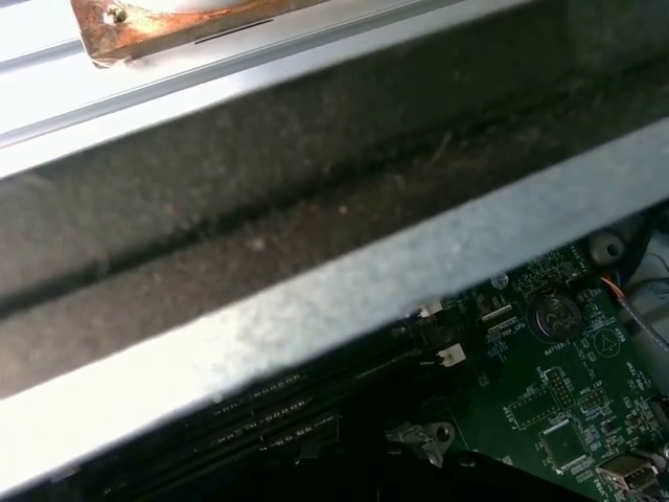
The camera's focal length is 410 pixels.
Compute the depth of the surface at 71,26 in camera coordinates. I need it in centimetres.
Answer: 21.9 centimetres
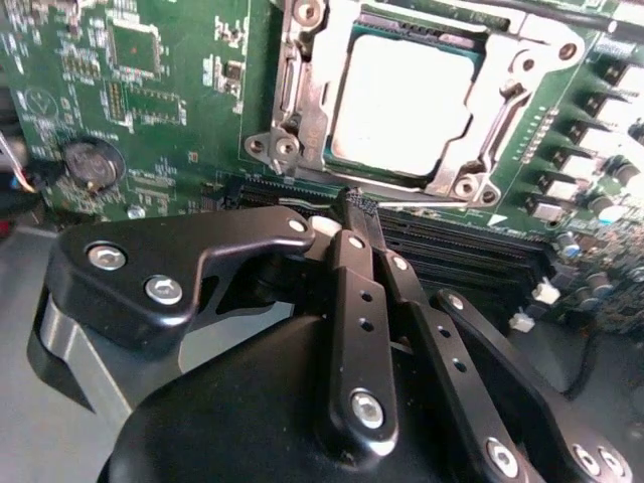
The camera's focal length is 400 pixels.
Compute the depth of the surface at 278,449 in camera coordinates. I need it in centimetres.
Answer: 5.9 centimetres
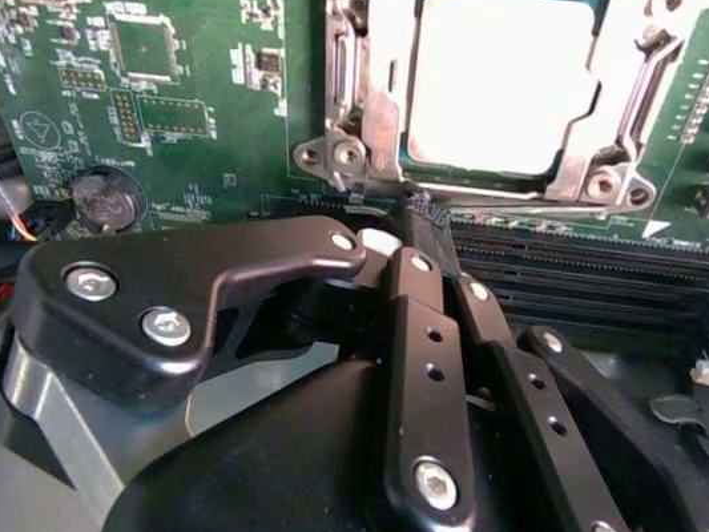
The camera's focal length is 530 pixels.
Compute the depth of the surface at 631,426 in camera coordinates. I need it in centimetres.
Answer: 9.8 centimetres
